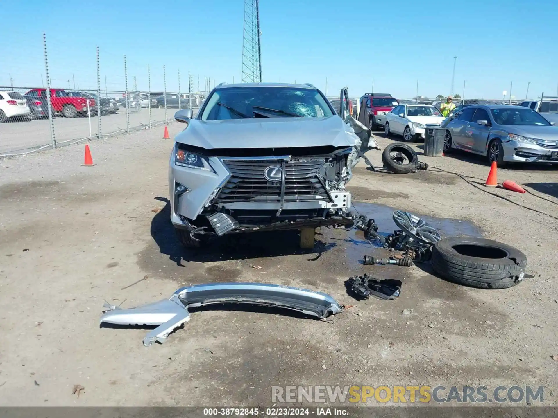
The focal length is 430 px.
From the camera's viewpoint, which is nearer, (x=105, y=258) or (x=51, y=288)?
(x=51, y=288)

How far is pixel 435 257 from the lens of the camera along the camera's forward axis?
4566mm

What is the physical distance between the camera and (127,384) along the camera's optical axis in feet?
9.29

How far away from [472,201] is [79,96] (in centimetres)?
2470

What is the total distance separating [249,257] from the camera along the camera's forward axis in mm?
5082

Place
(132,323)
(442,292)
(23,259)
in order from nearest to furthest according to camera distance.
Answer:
(132,323) < (442,292) < (23,259)

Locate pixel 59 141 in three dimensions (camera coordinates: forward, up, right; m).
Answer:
(14.94, 2.35, -7.62)

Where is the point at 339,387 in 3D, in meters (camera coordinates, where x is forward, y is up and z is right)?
(2.80, -1.17, 0.39)

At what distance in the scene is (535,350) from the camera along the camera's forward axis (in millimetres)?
3234

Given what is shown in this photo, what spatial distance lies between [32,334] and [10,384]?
2.10 ft

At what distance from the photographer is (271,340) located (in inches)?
132

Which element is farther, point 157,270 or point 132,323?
point 157,270

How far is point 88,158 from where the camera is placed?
1102cm

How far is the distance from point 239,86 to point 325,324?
12.8ft

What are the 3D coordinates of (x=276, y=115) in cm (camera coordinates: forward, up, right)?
(544, 118, -3)

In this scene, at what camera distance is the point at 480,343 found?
3334 millimetres

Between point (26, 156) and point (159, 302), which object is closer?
point (159, 302)

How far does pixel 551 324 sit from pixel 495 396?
1261mm

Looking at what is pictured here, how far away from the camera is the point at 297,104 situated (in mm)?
5820

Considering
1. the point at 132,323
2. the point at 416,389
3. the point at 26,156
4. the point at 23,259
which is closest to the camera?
the point at 416,389

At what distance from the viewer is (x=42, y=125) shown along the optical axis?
21594 millimetres

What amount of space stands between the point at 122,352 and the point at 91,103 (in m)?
25.1

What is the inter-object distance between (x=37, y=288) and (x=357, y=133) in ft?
14.6
